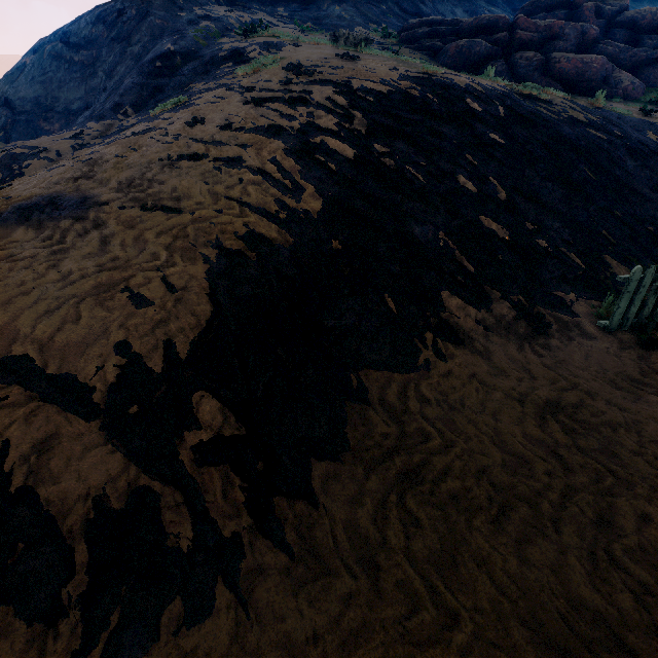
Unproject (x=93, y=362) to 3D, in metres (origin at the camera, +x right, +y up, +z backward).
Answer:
(-1.69, -0.24, -2.36)

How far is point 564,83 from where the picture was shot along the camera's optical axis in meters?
14.3

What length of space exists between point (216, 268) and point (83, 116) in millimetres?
17716

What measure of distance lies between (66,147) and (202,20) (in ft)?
36.4

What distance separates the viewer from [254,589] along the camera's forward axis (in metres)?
1.90

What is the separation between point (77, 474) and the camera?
1.96 metres

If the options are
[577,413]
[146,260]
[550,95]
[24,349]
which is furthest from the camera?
[550,95]

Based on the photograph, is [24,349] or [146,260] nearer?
[24,349]

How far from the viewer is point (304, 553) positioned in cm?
216

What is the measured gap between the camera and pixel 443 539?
92.5 inches

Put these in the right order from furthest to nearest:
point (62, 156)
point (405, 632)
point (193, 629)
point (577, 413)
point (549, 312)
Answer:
point (62, 156) > point (549, 312) > point (577, 413) > point (405, 632) > point (193, 629)

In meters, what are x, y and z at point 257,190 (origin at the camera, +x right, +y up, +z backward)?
(-1.04, 2.02, -4.80)

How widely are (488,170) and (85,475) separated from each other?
830 centimetres

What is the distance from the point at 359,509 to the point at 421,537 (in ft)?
1.53

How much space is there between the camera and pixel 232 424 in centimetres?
242

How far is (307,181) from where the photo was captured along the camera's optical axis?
17.5 feet

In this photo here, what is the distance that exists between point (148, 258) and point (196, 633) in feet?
9.71

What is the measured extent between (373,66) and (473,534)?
11438mm

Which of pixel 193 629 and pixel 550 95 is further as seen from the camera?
pixel 550 95

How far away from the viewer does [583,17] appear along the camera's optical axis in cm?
1705

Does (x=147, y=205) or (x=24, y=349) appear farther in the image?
(x=147, y=205)

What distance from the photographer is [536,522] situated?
95.6 inches

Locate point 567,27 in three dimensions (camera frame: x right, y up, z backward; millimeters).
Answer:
(10490, 13299, -14500)
